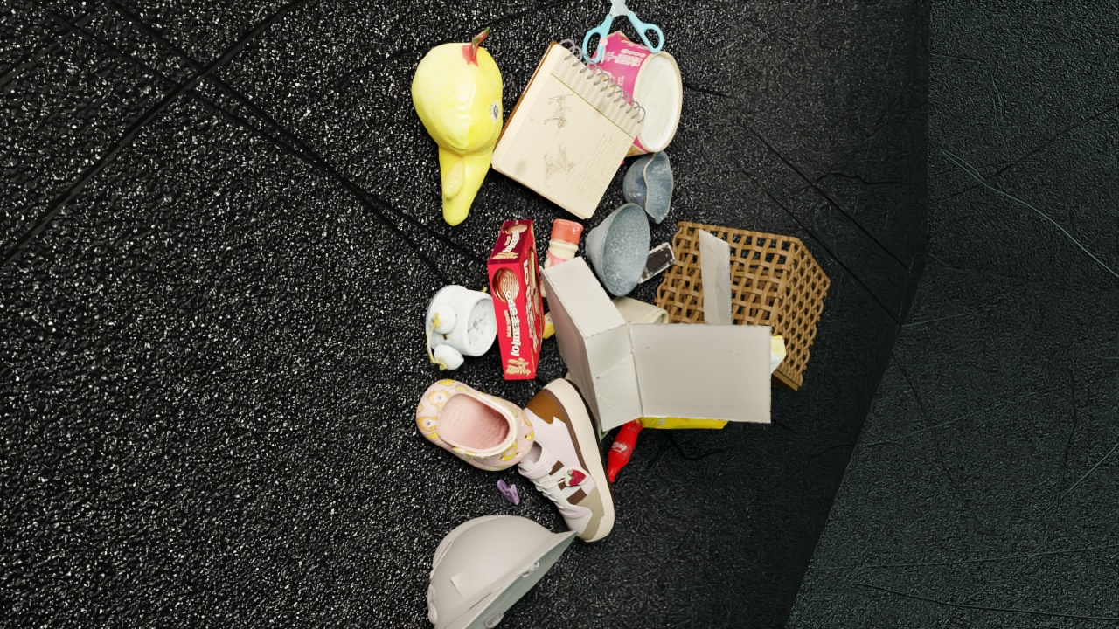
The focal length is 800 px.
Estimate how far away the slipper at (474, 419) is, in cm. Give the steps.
Edge pixels: (418, 403), (531, 448)
Actual span parallel to the image plane ≈ 15.0 cm
Apparent span = √((531 − 418)² + (448 − 403)²) = 122 px
Distance = focal length × actual span / apparent span = 800 × 15.0 / 122 = 98.4 cm
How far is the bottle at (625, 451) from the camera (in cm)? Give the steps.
Edge pixels: (637, 420), (609, 481)
Actual span parallel to the image plane ≈ 11.6 cm
Apparent span = √((637 − 609)² + (481 − 420)²) = 67 px
Distance = focal length × actual span / apparent span = 800 × 11.6 / 67 = 138.5 cm
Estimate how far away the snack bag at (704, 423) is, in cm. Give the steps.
Edge pixels: (643, 427), (784, 340)
Actual span parallel to the image plane ≈ 26.1 cm
Apparent span = √((784 − 643)² + (427 − 340)²) = 166 px
Distance = focal length × actual span / apparent span = 800 × 26.1 / 166 = 125.8 cm
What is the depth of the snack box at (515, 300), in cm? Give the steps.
Edge pixels: (508, 220), (527, 379)
Actual span parallel to the image plane ≈ 19.8 cm
Apparent span = √((527 − 508)² + (379 − 220)²) = 160 px
Distance = focal length × actual span / apparent span = 800 × 19.8 / 160 = 99.0 cm
